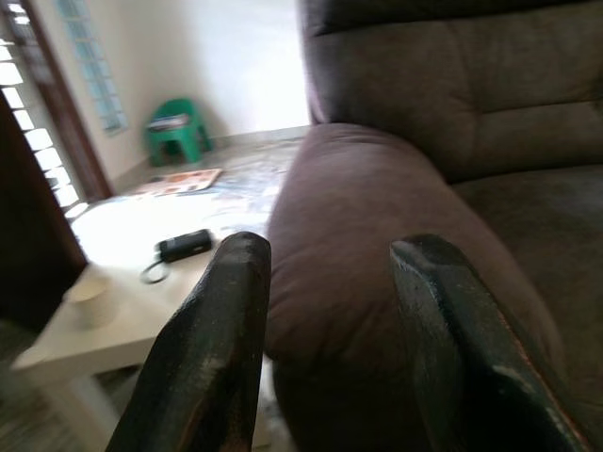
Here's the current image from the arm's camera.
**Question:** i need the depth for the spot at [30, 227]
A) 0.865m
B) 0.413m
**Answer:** A

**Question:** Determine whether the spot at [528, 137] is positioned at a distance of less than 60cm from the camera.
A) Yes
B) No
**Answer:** B

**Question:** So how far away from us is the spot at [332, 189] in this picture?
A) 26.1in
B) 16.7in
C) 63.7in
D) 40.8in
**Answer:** B

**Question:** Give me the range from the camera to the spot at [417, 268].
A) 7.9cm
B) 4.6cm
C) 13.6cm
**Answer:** A

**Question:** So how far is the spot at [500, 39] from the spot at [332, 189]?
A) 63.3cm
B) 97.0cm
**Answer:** A

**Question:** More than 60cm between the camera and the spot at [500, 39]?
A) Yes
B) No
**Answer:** A

